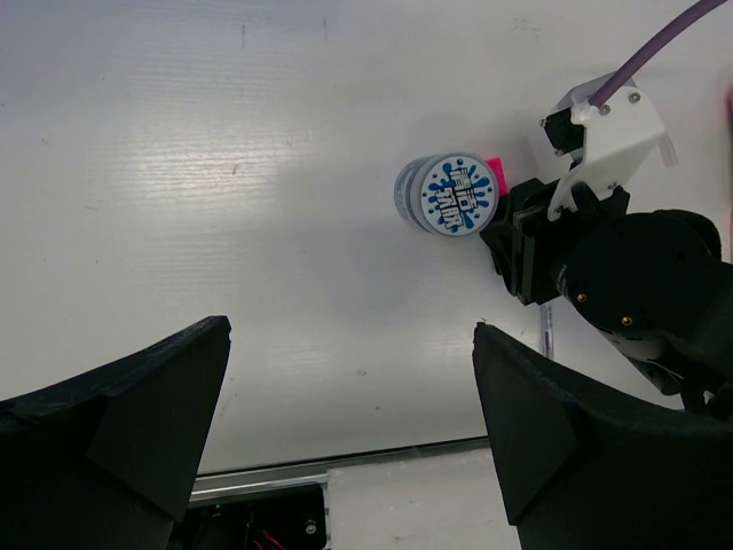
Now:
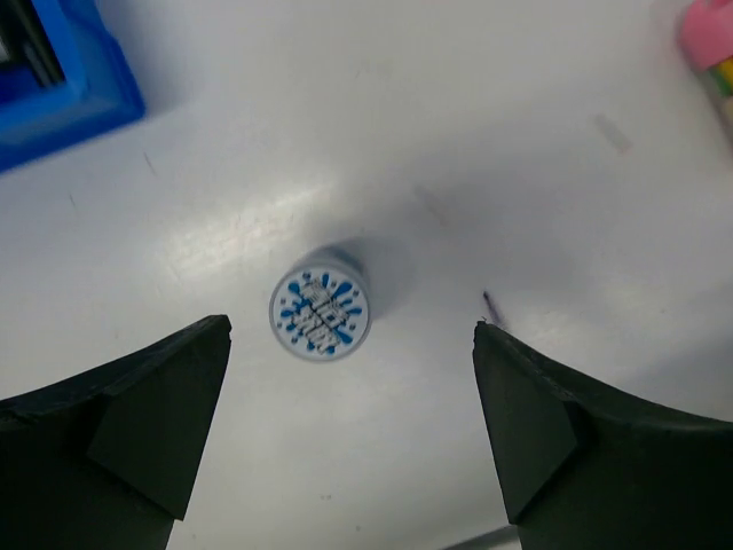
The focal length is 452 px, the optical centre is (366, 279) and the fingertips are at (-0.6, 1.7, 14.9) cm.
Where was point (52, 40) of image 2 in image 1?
out of view
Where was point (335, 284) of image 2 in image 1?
[477, 177]
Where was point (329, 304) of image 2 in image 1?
[467, 191]
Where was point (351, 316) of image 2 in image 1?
[478, 207]
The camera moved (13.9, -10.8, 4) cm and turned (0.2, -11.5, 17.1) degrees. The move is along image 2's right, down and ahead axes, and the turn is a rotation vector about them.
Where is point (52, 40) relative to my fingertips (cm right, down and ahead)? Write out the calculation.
In image 1: out of view, so can't triangulate
Depth ≈ 23.4 cm
Right of the camera ≈ -16.5 cm
Down from the camera ≈ -12.5 cm
From the fingertips = (right, down, depth) - fingertips = (-16.5, -12.5, 23.4) - (-0.6, 1.7, 14.9) = (-15.9, -14.2, 8.5) cm
Would the fingertips close on that exact spot? no
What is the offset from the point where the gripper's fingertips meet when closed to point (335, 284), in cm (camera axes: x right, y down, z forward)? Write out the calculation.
In image 1: (477, 177)
Lens distortion: small
Corrected for the turn = (477, 177) rotated by (-0.2, 11.5, -17.1) degrees = (540, 128)
Parallax in x = 540 - 335 = 205 px
Pixels from centre = 540 - 366 = 174 px
Depth = (focal length · move right - pixels from centre · move ahead) / parallax = (452 · 13.9 - 174 · 4) / 205 = (6282.8 - 696) / 205 = 5586.8 / 205 = 27.3 cm
Right of the camera = (x - centre x) · depth / focal length = (335 - 366) · 27.3 / 452 = -1.9 cm
Down from the camera = (y - centre y) · depth / focal length = (284 - 279) · 27.3 / 452 = 0.3 cm
From the fingertips = (right, down, depth) - fingertips = (-1.9, 0.3, 27.3) - (-0.6, 1.7, 14.9) = (-1.3, -1.4, 12.4) cm
Would the fingertips close on that exact spot? no
